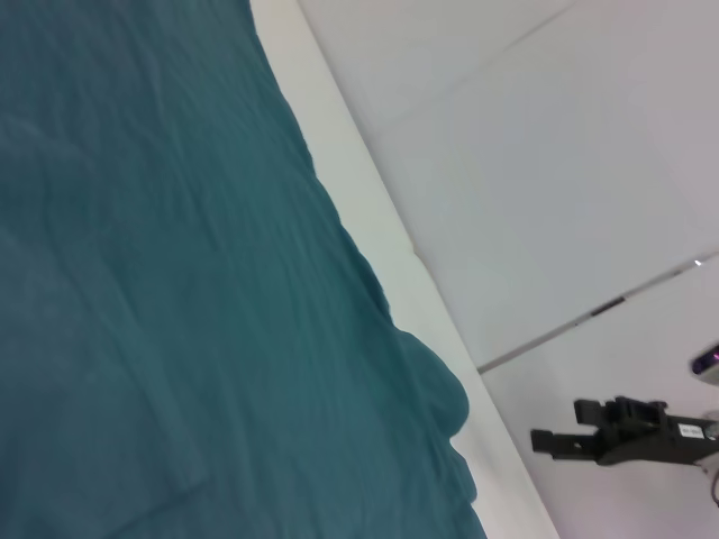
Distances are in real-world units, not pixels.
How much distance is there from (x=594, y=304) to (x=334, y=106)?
44.3 cm

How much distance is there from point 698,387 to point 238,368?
611 mm

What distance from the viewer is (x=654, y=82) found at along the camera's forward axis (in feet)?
2.738

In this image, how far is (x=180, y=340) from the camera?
0.331 metres

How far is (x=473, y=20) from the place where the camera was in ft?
3.182

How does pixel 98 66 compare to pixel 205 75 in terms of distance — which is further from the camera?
pixel 205 75

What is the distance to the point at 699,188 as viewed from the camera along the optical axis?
796 mm

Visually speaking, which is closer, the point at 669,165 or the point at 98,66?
the point at 98,66

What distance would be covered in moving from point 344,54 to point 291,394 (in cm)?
78.8

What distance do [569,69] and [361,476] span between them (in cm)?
66.6

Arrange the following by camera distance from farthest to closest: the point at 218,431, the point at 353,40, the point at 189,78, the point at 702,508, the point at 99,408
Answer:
the point at 353,40 → the point at 702,508 → the point at 189,78 → the point at 218,431 → the point at 99,408

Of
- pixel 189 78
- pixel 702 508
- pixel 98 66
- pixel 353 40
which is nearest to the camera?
pixel 98 66

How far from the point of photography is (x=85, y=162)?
1.117 feet

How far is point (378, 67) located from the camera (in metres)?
1.040

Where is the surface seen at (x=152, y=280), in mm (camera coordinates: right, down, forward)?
(-98, 3, 338)

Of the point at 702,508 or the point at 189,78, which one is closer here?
the point at 189,78

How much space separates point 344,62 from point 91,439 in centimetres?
91.2

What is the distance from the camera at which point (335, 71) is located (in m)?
1.075

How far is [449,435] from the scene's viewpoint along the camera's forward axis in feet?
1.921

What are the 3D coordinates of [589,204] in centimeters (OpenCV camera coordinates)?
(29.5, -8.6, 85.6)

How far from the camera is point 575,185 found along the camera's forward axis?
86.7 centimetres

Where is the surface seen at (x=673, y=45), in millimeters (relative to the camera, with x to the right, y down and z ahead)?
(386, -275, 830)

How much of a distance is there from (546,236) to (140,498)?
0.714 meters
